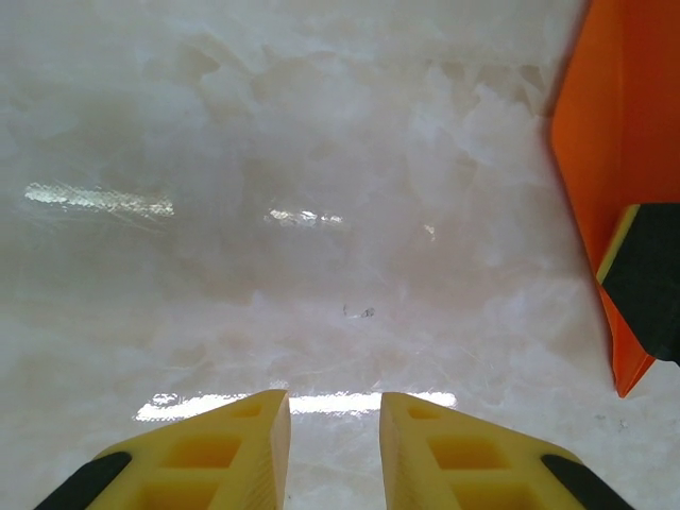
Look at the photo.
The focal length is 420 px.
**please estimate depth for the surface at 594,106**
Approximately 18.2 cm.

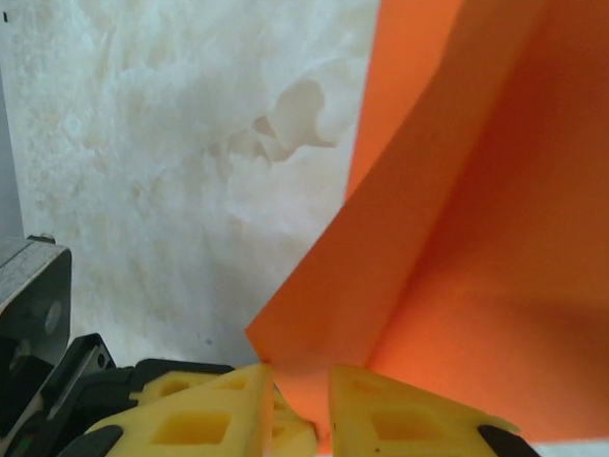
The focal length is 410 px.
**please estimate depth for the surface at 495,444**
Approximately 5.9 cm.

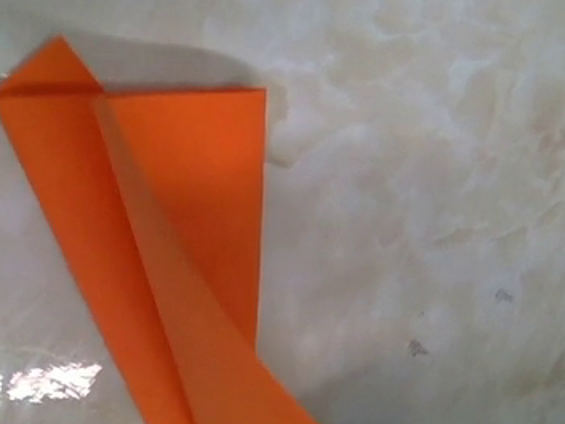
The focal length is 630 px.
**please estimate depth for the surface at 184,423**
Approximately 19.0 cm.

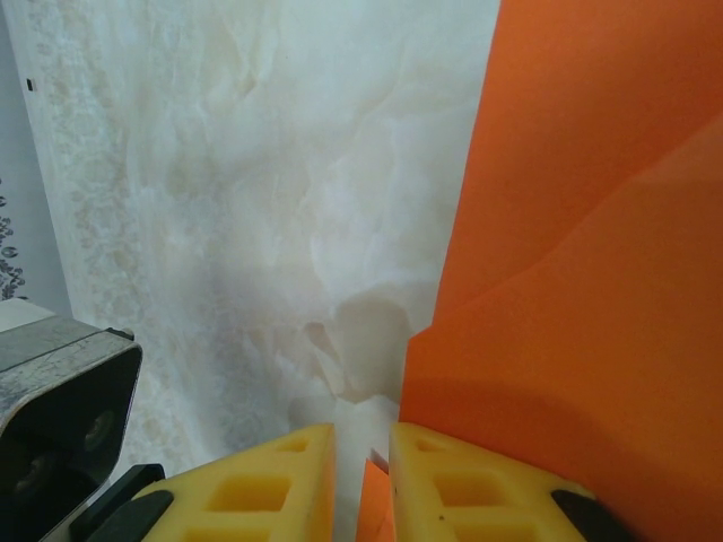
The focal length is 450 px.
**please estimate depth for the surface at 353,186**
Approximately 9.5 cm.

